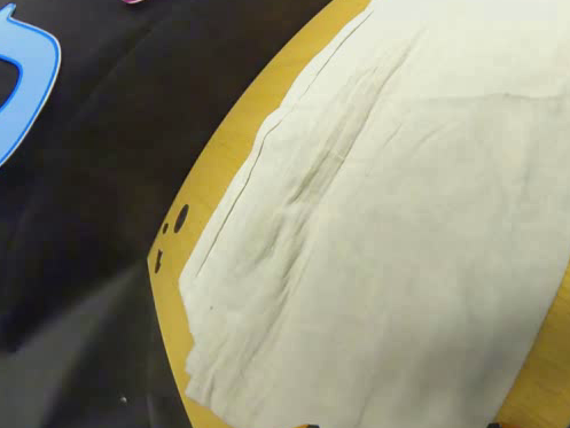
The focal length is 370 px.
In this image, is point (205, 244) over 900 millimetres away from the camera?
No
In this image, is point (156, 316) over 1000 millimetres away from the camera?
No
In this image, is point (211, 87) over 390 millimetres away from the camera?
Yes
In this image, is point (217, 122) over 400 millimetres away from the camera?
Yes
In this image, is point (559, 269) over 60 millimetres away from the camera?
Yes
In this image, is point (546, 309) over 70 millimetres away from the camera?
Yes
